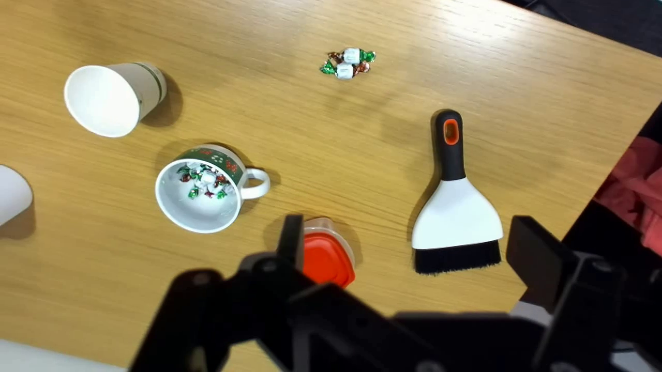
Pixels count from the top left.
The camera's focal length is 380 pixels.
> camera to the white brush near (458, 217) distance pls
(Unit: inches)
approximately 23.6 in
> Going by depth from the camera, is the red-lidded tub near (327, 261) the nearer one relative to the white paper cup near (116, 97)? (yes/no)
no
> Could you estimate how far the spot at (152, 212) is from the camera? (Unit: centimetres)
approximately 65.4 cm
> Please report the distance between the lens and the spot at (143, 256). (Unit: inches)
approximately 27.4 in
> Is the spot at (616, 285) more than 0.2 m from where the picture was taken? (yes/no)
no
